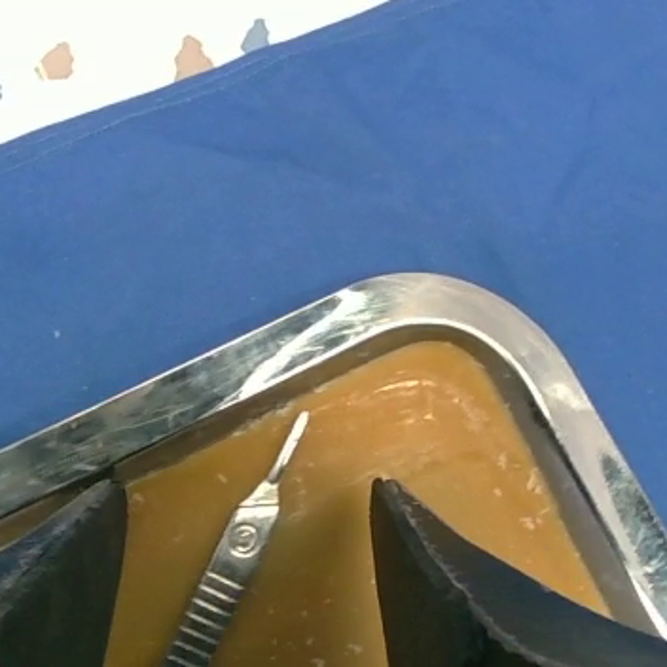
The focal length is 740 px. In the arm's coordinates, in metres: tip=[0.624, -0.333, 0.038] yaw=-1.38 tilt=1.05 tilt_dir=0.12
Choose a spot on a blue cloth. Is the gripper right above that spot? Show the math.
Blue cloth: pixel (620, 127)
Spot straight below the gripper: (243, 493)
Offset right in the picture ≈ 0.099 m
Offset up in the picture ≈ 0.097 m
Picture right, in the arm's axes = (cos(yaw), sin(yaw)) = (cos(-1.38), sin(-1.38)) = (0.190, -0.982)
Picture up, in the arm's axes = (-sin(yaw), cos(yaw)) = (0.982, 0.190)
Move = offset right * picture right + offset up * picture up = 0.099 * (0.190, -0.982) + 0.097 * (0.982, 0.190) = (0.114, -0.079) m
Target = tip + move = (0.624, -0.333) + (0.114, -0.079) = (0.738, -0.412) m
Length of the move = sqrt(0.114^2 + (-0.079)^2) = 0.139 m
Lined up (within 0.02 m)? 0.139 >= 0.02, so no
